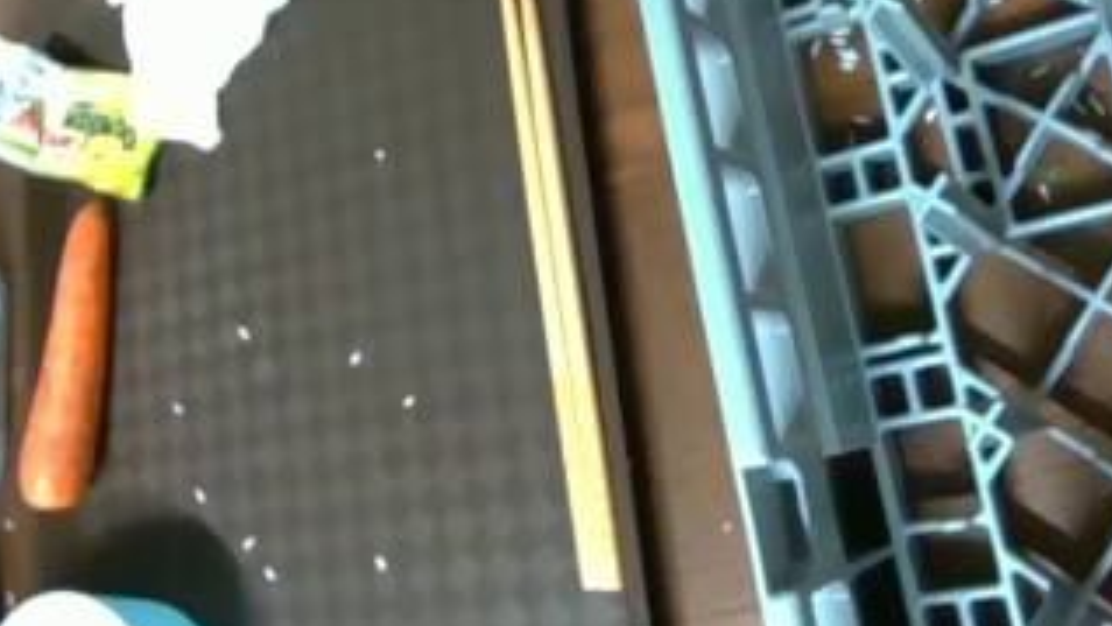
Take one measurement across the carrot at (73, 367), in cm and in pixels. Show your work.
Actual size ~ 13.7 cm
Endpoints: (50, 507), (101, 200)
Apparent size = sqrt((101 - 50)**2 + (507 - 200)**2) = 311 px
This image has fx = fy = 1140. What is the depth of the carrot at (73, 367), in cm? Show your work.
Depth = focal length * actual size / apparent size = 1140 * 13.7 / 311 = 50.2 cm
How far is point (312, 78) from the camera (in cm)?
48.0
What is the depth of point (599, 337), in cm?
39.8
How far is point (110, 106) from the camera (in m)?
0.53
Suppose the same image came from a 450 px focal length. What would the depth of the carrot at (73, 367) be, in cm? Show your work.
Depth = focal length * actual size / apparent size = 450 * 13.7 / 311 = 19.8 cm
